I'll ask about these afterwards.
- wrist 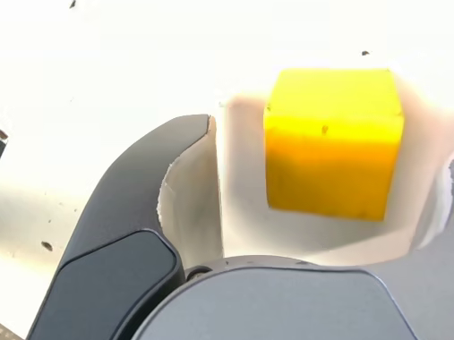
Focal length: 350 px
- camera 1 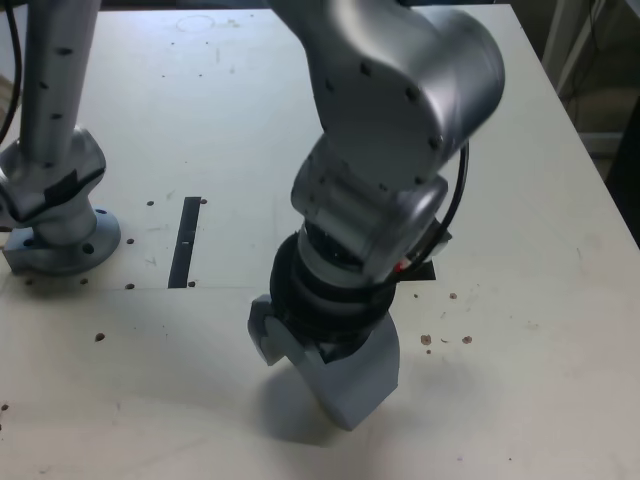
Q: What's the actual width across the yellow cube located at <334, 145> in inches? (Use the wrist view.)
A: My estimate is 1.5 inches.
